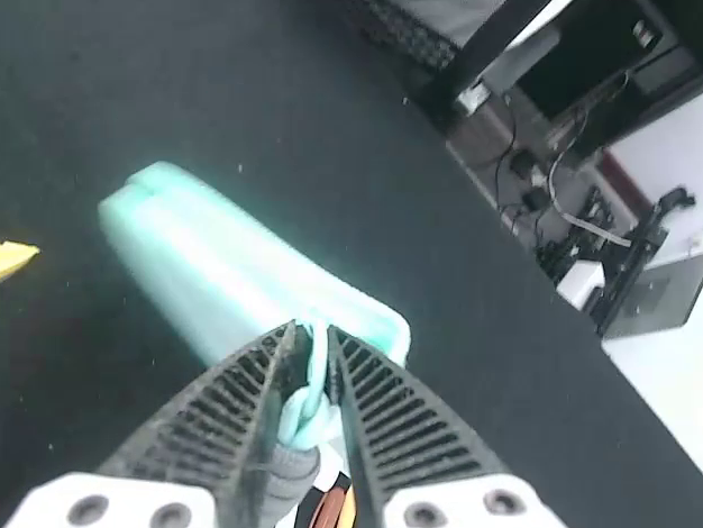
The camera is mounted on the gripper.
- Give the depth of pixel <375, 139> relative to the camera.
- 450 mm
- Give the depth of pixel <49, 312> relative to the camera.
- 318 mm
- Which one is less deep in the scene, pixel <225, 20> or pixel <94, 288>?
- pixel <94, 288>
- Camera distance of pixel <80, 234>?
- 337 mm
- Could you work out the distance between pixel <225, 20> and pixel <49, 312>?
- 269 mm
